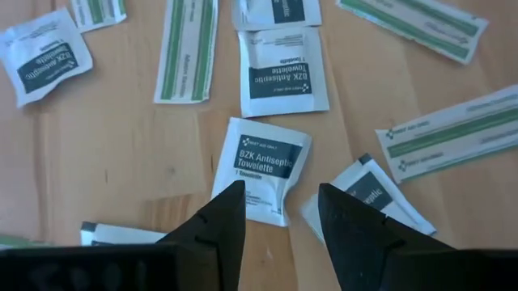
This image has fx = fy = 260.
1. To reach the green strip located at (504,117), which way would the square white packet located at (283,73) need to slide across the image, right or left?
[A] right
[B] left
A
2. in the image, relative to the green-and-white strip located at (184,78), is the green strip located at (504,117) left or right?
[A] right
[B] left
A
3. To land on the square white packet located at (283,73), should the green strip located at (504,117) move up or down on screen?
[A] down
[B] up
B
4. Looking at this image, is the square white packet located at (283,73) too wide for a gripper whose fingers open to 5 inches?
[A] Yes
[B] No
B
